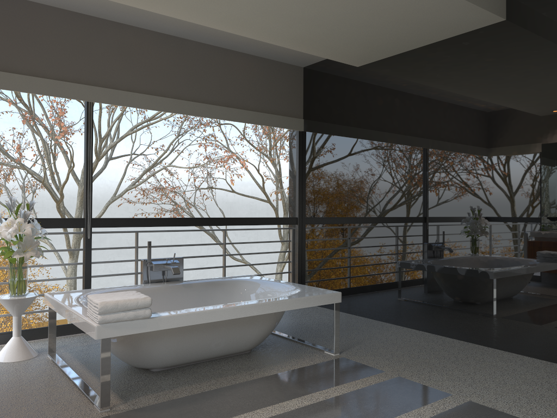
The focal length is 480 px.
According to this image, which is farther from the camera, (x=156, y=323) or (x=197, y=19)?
(x=197, y=19)

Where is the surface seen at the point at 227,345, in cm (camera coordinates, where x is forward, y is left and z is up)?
(365, 39, -107)

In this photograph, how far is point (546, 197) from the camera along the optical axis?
3790 millimetres

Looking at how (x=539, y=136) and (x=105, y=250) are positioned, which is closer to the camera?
(x=539, y=136)

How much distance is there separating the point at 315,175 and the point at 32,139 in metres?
3.51

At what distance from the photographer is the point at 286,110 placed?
19.7 ft

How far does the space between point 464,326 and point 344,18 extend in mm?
2897

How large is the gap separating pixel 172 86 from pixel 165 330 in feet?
9.18

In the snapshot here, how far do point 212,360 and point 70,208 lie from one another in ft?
10.5

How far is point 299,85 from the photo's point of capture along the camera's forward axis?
6.13 meters

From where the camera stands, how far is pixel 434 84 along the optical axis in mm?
4611

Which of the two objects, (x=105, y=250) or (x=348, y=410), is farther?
(x=105, y=250)

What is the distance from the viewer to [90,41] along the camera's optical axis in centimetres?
457

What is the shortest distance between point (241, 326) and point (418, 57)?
122 inches

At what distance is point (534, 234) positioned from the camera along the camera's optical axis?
12.6ft

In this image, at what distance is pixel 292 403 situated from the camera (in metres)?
2.92

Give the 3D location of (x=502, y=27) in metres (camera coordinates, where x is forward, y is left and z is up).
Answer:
(4.09, -1.90, 1.50)

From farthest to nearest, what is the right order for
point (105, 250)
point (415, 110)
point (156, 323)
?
point (105, 250) > point (415, 110) > point (156, 323)

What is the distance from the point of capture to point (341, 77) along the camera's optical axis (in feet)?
18.4

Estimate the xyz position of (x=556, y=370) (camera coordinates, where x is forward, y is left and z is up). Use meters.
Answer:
(3.54, -2.04, -1.22)

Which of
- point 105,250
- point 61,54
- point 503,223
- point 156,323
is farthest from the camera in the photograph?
point 105,250

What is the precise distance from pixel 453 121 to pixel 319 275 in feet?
8.03

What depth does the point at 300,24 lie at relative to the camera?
4203mm
